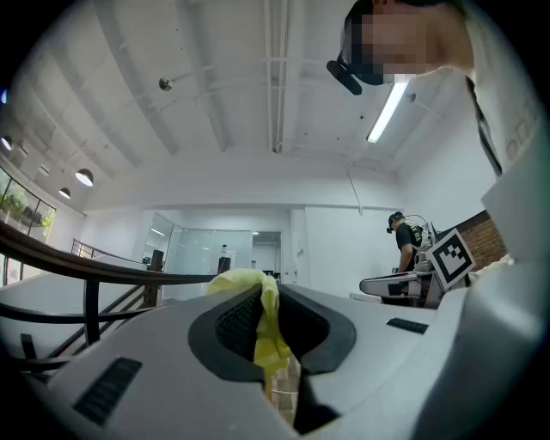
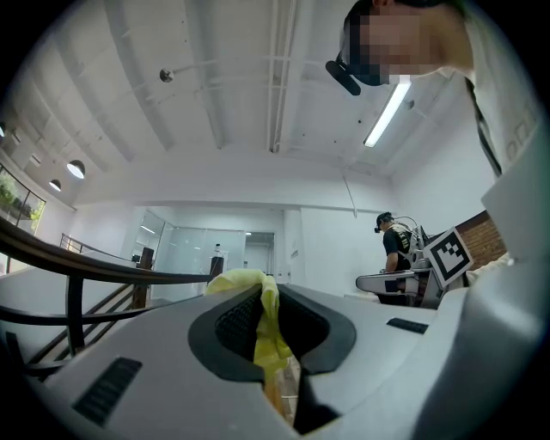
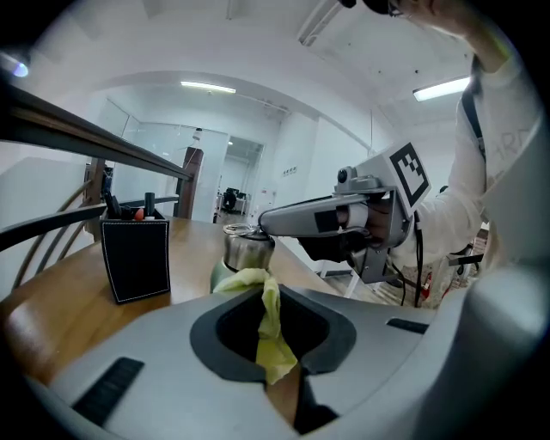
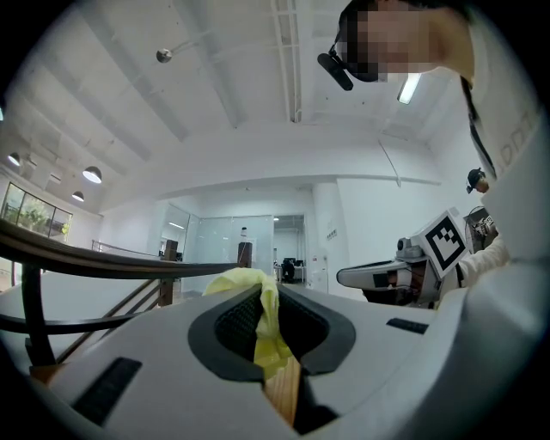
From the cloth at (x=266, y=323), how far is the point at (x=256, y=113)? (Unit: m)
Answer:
About 3.13 m.
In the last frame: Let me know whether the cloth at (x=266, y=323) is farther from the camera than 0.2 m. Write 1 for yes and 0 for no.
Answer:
0
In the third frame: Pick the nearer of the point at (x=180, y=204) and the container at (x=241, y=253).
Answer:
The container at (x=241, y=253).
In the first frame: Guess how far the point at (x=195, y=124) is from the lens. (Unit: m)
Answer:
About 2.20 m.
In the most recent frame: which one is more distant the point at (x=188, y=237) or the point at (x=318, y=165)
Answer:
The point at (x=188, y=237).
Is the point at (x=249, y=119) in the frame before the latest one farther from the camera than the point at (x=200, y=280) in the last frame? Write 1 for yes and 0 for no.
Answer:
0
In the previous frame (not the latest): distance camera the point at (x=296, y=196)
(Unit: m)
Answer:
About 1.71 m.
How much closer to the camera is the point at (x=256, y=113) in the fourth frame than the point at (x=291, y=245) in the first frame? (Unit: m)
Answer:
1.53 m.
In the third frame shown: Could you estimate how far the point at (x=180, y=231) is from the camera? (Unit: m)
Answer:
About 0.43 m.
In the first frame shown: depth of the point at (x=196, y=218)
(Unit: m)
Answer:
About 4.29 m.
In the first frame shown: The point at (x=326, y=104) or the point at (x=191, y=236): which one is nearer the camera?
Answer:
The point at (x=326, y=104).
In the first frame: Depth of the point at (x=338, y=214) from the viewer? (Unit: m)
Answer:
About 2.18 m.
